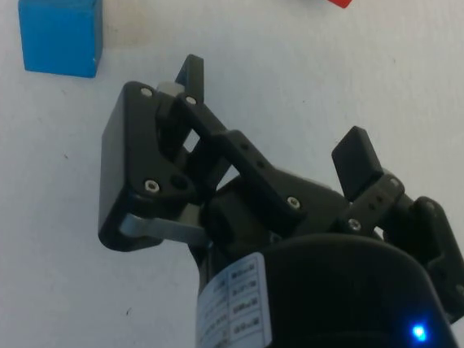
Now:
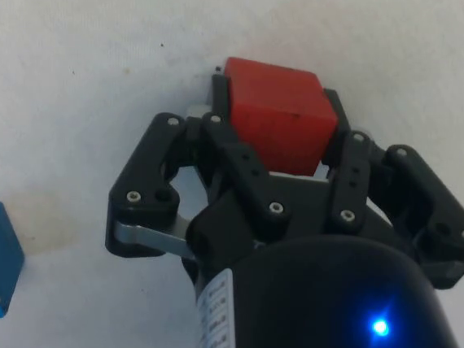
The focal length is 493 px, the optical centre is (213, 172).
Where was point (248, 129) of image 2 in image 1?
out of view
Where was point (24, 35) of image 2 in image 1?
out of view
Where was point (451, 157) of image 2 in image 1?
[458, 25]
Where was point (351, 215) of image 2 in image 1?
moved
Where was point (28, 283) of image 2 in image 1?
[97, 76]
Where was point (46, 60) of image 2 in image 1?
out of view
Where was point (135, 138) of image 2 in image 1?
out of view
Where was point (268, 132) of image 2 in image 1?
out of view
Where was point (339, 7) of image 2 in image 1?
out of view
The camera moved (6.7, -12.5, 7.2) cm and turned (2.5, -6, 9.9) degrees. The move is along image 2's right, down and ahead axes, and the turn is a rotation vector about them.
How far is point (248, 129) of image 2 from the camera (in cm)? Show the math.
Match in image 1: out of view, so can't triangulate
Estimated depth ≈ 21.0 cm
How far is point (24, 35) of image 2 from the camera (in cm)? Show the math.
Match in image 1: out of view, so can't triangulate
Estimated depth ≈ 24.5 cm
